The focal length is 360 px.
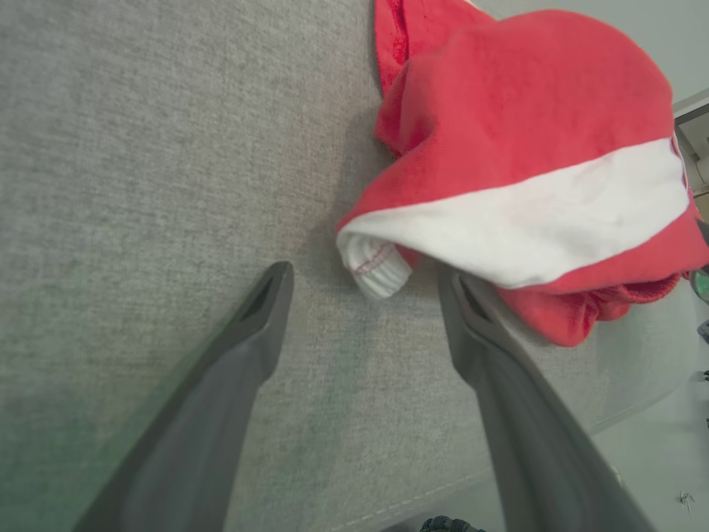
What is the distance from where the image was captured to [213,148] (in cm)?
9.6

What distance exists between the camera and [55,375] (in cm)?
7.1

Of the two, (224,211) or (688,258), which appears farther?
(688,258)

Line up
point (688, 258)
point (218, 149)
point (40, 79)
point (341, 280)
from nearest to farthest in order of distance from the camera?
point (40, 79)
point (218, 149)
point (341, 280)
point (688, 258)

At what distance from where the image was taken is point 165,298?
85 mm

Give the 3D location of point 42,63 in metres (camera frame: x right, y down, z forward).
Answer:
(-0.068, -0.044, 0.074)

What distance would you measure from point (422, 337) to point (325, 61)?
106mm

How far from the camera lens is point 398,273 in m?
0.11

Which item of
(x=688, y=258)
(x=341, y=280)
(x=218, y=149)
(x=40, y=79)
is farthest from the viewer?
(x=688, y=258)

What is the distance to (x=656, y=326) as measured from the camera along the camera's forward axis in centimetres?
32.0

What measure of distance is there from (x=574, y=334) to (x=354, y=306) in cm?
12.1

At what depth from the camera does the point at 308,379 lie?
0.11 meters

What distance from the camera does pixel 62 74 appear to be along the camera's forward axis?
0.250 feet

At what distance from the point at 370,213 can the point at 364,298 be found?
3.5 cm

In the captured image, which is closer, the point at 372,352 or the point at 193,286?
the point at 193,286

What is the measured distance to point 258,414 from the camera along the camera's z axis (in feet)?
0.32

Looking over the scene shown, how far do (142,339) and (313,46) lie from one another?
0.11 meters

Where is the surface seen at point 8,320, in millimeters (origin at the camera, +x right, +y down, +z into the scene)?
(-67, 11, 67)

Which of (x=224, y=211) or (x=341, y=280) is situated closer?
(x=224, y=211)

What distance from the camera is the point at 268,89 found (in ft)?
0.36

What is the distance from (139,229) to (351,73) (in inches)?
3.71

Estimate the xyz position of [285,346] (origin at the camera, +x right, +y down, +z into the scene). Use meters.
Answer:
(-0.019, 0.023, 0.102)

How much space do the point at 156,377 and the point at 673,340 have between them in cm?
45.5
